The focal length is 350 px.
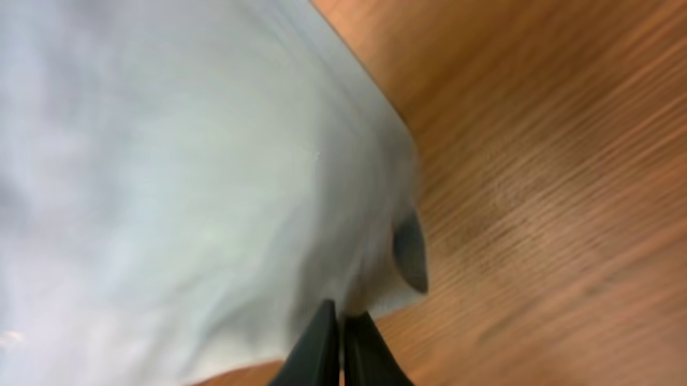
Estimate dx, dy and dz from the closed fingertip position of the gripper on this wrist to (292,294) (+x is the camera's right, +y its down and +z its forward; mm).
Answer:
(-22, 14, 69)

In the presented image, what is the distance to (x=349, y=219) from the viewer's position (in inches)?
5.64

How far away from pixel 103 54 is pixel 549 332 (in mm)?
213

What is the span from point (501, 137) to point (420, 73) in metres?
0.036

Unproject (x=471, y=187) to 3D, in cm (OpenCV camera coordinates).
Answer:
(4.9, -0.2, 12.9)

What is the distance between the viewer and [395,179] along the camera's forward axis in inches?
5.23

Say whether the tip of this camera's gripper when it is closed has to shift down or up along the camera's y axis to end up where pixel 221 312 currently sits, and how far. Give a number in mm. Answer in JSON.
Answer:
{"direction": "down", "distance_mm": 26}

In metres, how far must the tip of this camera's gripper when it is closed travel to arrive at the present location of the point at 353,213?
0.054

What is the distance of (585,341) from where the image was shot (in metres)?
0.146

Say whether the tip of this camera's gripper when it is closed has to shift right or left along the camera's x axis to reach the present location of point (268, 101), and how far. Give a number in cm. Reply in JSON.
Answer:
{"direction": "left", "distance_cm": 2.6}

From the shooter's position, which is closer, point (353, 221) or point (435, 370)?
point (353, 221)

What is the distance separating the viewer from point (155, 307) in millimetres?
181

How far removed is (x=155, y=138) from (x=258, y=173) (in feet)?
0.149

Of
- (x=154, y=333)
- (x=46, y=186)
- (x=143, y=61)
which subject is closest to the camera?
(x=143, y=61)

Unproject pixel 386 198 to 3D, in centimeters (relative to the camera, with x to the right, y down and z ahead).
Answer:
(1.8, 0.3, 13.7)

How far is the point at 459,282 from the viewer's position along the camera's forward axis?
5.72 inches

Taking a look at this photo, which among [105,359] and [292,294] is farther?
[105,359]

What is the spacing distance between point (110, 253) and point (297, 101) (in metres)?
0.125

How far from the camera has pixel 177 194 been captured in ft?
0.499

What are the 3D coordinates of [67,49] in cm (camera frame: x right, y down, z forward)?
(-10.6, -5.5, 13.3)

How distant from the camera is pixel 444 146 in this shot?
4.91 inches

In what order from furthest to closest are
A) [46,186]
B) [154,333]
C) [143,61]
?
[154,333]
[46,186]
[143,61]

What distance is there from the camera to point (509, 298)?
5.68 inches

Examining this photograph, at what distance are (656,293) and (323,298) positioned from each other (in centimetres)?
13.3

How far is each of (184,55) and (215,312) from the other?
122 millimetres

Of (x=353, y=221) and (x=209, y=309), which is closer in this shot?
(x=353, y=221)

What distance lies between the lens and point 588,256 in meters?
0.131
